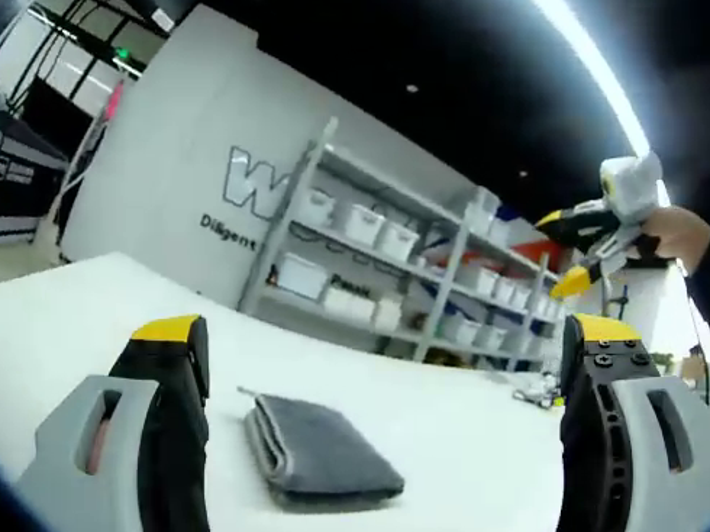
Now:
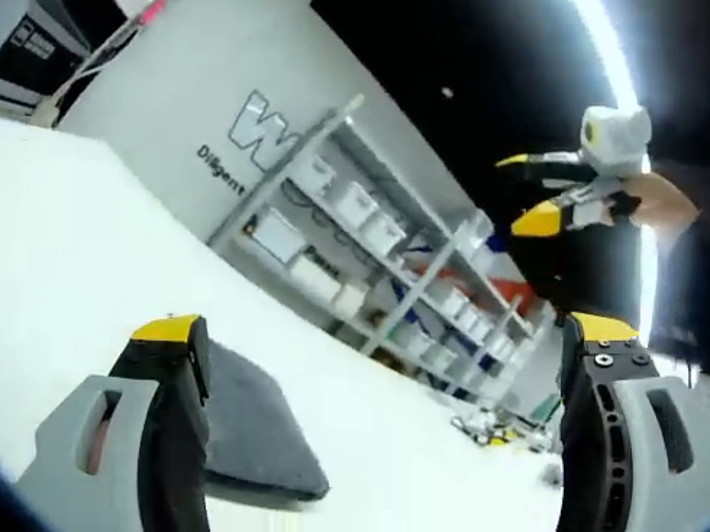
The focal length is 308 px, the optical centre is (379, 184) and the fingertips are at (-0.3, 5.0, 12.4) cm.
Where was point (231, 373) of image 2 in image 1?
[301, 416]
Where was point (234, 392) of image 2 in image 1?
[308, 430]
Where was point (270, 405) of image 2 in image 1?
[340, 432]
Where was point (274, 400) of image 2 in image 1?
[343, 427]
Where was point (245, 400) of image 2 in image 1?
[320, 434]
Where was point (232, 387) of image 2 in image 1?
[306, 427]
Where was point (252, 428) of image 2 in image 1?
[332, 452]
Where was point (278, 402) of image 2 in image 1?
[347, 427]
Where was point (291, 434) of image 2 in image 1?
[363, 449]
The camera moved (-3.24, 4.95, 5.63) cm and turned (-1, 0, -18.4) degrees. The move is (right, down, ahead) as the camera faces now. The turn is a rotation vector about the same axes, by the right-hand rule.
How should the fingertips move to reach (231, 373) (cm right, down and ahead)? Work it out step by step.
Same point in image 1: (301, 416)
Lens distortion: too large to triangulate
Depth ≈ 25.2 cm
Right of the camera ≈ -15.7 cm
Down from the camera ≈ 19.9 cm
From the fingertips = (right, down, depth) - fingertips = (-15.7, 19.9, 25.2) - (-0.3, 5.0, 12.4) = (-15.4, 14.9, 12.8) cm
Would the fingertips close on that exact spot? no
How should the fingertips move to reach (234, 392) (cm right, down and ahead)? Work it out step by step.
Same point in image 1: (308, 430)
Lens distortion: too large to triangulate
Depth ≈ 22.3 cm
Right of the camera ≈ -14.1 cm
Down from the camera ≈ 20.1 cm
From the fingertips = (right, down, depth) - fingertips = (-14.1, 20.1, 22.3) - (-0.3, 5.0, 12.4) = (-13.8, 15.1, 9.9) cm
Would the fingertips close on that exact spot? no
